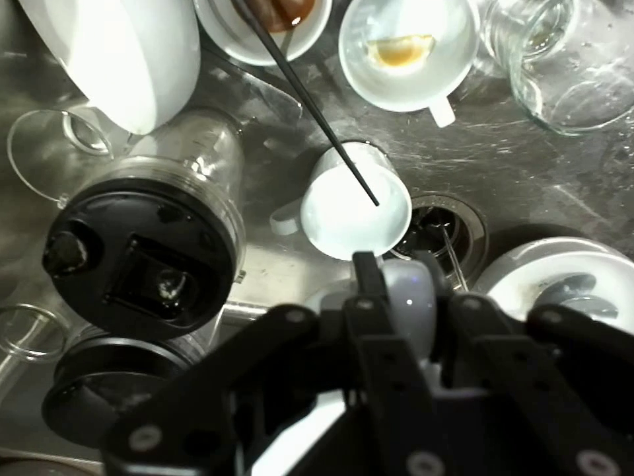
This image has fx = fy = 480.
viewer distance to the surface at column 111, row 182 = 23.6 centimetres
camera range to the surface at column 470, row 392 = 9.7 centimetres
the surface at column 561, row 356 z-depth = 11.8 centimetres
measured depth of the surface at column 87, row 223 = 23.4 centimetres
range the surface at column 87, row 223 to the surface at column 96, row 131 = 18.9 centimetres
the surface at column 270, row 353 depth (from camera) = 10.7 centimetres
